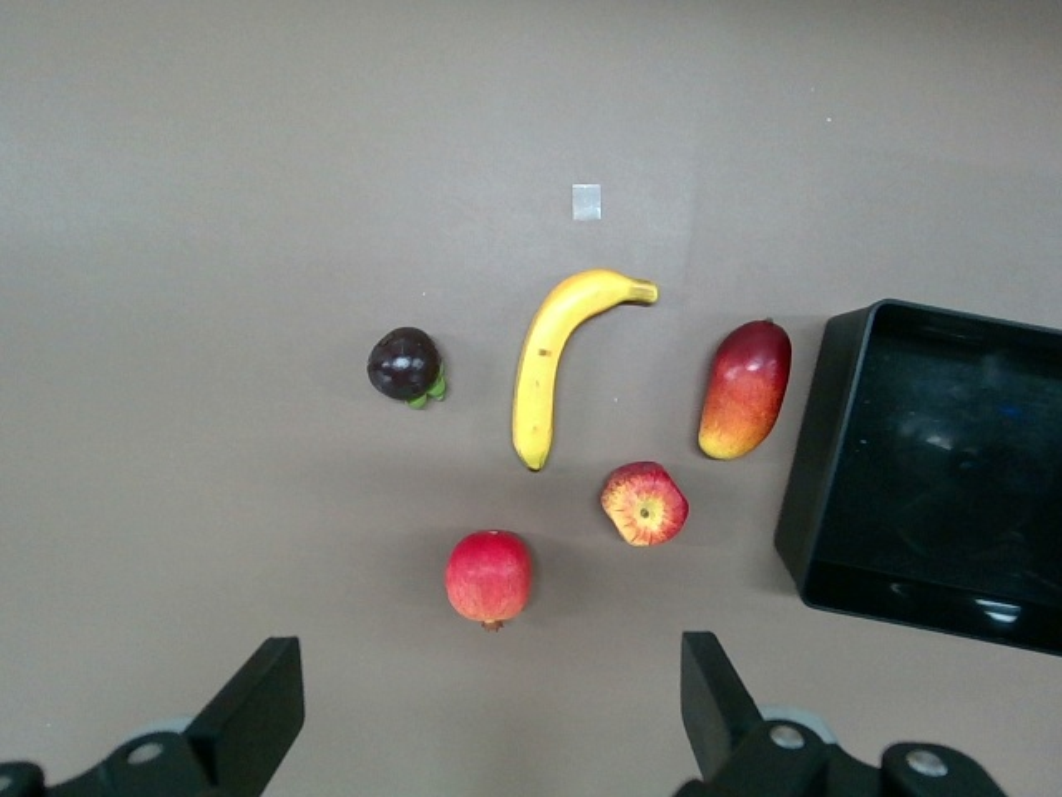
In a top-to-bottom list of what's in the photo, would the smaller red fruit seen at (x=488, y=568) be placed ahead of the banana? No
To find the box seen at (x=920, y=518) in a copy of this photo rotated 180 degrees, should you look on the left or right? Left
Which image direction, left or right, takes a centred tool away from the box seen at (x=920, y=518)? Left
